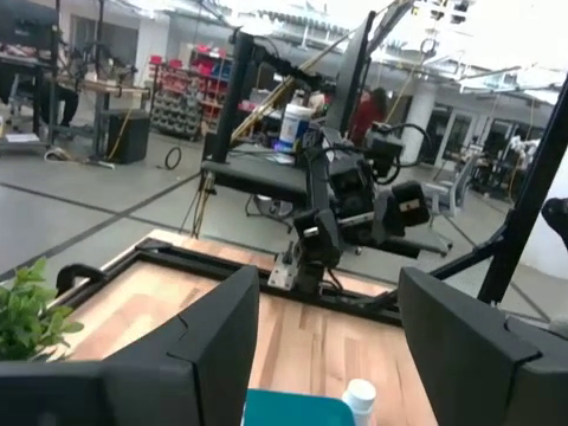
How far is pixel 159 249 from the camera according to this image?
34.60 inches

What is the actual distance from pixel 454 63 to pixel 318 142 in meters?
4.944

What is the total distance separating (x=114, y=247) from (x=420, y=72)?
4.344 metres

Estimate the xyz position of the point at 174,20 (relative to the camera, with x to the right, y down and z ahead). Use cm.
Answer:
(-145.1, -255.7, 513.5)

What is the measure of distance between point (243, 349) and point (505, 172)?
5781mm

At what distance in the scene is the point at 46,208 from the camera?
9.797 ft

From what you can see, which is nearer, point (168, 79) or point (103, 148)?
point (103, 148)

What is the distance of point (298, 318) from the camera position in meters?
0.738

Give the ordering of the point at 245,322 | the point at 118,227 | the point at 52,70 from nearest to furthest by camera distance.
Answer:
1. the point at 245,322
2. the point at 118,227
3. the point at 52,70

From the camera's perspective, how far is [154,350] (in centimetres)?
6.1

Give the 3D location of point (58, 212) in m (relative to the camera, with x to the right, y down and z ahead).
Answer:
(-1.734, -0.004, 2.987)

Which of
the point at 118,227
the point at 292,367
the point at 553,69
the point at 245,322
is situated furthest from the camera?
the point at 553,69

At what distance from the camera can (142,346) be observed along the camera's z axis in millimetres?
63

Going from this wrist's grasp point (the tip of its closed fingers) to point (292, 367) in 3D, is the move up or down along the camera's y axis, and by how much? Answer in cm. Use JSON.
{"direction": "down", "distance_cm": 22.5}

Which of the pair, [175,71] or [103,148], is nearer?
[103,148]

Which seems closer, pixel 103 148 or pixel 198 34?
pixel 103 148

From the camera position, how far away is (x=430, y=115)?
514.3 centimetres

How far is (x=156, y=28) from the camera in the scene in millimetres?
5164

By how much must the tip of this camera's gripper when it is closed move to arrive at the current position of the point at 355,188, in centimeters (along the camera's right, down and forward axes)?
(9.1, -5.5, 44.7)

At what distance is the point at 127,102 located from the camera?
476.3cm

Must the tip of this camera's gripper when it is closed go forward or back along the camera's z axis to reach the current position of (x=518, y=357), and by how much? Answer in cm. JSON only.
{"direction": "back", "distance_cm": 5.2}

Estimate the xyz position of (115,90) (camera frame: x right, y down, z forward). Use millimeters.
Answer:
(-1956, -1423, 4505)

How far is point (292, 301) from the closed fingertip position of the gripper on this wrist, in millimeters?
705

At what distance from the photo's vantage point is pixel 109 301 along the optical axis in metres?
0.668

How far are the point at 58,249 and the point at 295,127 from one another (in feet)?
6.024

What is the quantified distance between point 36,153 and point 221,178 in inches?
154.82

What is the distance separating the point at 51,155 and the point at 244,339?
4867 millimetres
